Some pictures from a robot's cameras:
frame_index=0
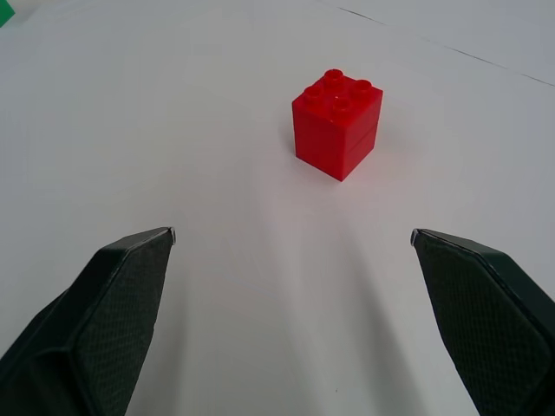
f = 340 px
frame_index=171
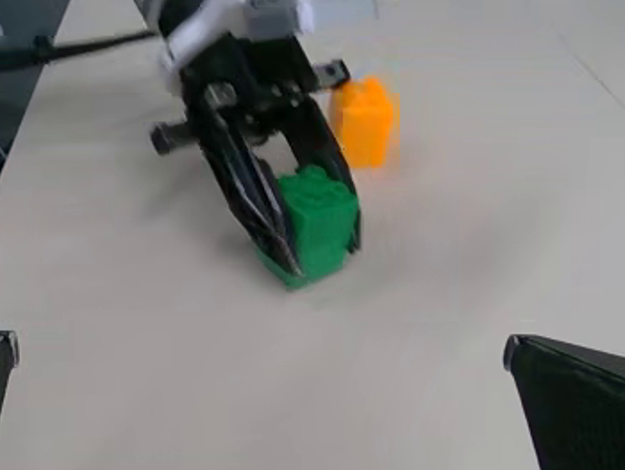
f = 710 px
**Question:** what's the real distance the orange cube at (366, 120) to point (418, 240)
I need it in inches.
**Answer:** 2.8

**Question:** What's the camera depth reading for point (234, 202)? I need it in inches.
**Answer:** 11.7

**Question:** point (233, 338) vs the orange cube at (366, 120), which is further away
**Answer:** orange cube at (366, 120)

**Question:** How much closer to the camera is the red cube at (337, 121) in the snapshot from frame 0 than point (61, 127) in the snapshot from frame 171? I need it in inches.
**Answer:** 9.9

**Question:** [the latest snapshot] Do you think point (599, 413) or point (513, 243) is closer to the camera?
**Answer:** point (599, 413)

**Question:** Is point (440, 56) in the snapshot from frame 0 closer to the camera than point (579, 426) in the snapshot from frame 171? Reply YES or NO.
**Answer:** NO

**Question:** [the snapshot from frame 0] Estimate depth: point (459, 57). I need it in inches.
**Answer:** 9.3

